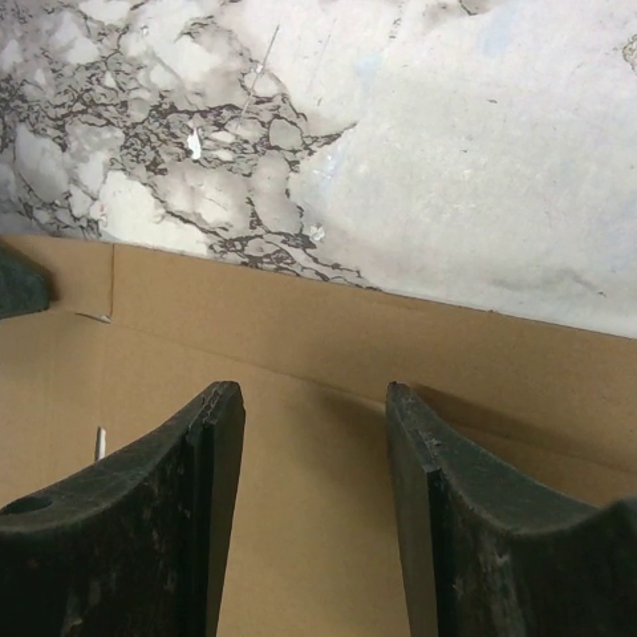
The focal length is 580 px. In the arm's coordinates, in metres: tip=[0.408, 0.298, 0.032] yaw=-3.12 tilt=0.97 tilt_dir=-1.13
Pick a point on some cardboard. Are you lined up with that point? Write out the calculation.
Cardboard: at (624, 417)
Going straight down, the gripper lands at: (340, 388)
Offset right in the image ≈ 0.071 m
Offset up in the image ≈ -0.003 m
Image right, in the arm's axes = (cos(yaw), sin(yaw)) = (cos(-3.12), sin(-3.12)) = (-1.000, -0.022)
Image up, in the arm's axes = (-sin(yaw), cos(yaw)) = (0.022, -1.000)
Move = offset right × image right + offset up × image up = 0.071 × (-1.000, -0.022) + (-0.003) × (0.022, -1.000) = (-0.071, 0.001) m
Goal = tip + move = (0.408, 0.298) + (-0.071, 0.001) = (0.337, 0.299) m
Distance to move = √((-0.071)² + 0.001²) = 0.071 m
Lined up (within 0.02 m)? 0.071 ≥ 0.02, so no
